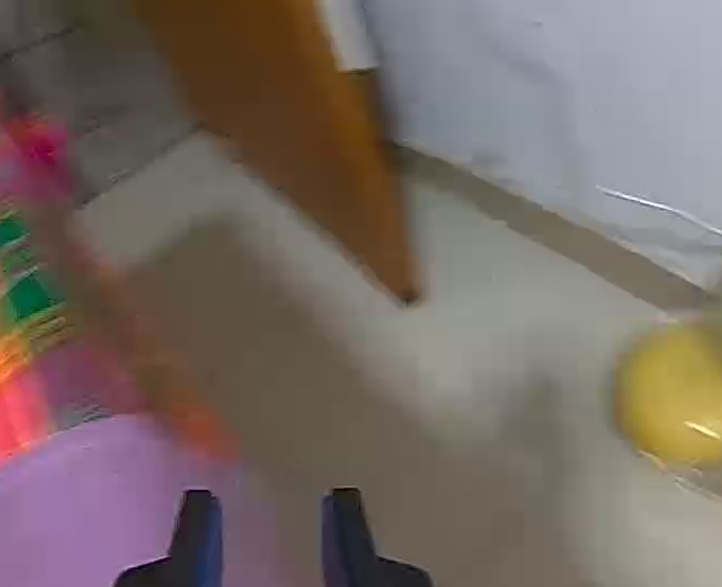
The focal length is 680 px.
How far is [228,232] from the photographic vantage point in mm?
1497

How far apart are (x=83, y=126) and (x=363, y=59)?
110.2 cm

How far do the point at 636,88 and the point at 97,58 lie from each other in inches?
55.66

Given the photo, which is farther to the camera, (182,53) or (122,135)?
(122,135)

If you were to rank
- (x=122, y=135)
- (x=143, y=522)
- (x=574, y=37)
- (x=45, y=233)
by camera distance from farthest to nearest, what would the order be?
(x=122, y=135) > (x=574, y=37) > (x=45, y=233) > (x=143, y=522)

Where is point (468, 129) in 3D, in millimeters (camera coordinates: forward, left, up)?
(1167, -193, 288)

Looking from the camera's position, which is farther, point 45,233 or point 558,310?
point 558,310

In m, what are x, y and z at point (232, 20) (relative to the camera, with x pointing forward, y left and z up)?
(1.047, 0.201, 0.456)

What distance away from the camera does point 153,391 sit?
23.9 centimetres

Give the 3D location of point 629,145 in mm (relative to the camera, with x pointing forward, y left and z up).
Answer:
(849, -365, 200)

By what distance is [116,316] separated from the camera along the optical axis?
27.4 centimetres

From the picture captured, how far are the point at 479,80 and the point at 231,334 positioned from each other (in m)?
0.642

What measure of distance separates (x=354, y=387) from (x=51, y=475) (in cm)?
90.9

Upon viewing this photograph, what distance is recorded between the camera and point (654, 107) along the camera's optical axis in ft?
2.507

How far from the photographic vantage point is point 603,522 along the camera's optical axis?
0.810 m

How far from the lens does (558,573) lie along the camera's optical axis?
781 millimetres

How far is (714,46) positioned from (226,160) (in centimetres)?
132.8

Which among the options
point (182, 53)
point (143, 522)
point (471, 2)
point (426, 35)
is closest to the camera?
point (143, 522)

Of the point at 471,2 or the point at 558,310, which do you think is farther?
the point at 558,310

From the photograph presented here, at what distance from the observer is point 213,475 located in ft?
0.665

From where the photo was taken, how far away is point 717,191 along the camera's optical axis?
75.7 centimetres

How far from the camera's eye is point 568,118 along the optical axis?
0.923 meters

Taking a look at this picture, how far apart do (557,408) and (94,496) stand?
0.857m
